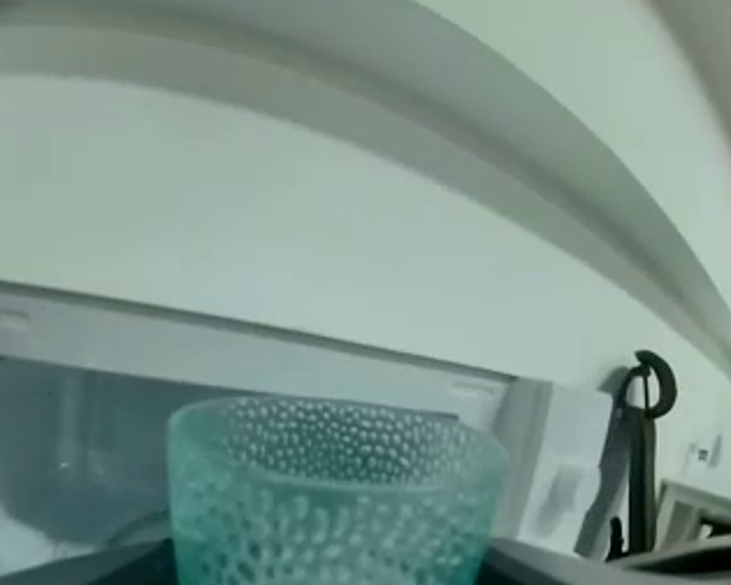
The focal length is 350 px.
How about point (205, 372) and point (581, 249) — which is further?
point (581, 249)

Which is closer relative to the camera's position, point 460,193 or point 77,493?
point 77,493

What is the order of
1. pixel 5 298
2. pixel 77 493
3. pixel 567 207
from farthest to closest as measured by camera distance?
pixel 567 207 → pixel 77 493 → pixel 5 298

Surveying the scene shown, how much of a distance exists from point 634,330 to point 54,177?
4.247ft

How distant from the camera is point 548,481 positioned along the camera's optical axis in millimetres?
205

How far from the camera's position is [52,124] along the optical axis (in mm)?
339

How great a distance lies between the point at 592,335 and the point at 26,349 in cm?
96.1

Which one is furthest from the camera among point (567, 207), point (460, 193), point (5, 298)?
point (567, 207)

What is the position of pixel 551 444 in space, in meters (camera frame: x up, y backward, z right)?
(-0.096, -0.206, 0.126)

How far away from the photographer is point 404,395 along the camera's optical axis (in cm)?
18.9

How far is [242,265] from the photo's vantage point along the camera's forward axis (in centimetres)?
43.0

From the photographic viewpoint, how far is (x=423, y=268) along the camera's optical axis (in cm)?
55.6

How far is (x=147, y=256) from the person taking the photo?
1.243 ft

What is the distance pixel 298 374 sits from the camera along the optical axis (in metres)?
0.162

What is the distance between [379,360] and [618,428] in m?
0.930

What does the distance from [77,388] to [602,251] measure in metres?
1.062

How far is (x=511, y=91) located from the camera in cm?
54.0

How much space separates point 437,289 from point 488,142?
323 millimetres

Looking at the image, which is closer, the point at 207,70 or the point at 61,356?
the point at 61,356

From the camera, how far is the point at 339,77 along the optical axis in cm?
52.8

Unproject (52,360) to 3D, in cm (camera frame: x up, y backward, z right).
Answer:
(-2.3, -11.4, -13.3)

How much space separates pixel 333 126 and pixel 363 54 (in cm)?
13.6

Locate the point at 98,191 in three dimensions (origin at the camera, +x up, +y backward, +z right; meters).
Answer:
(0.137, -0.360, -0.315)
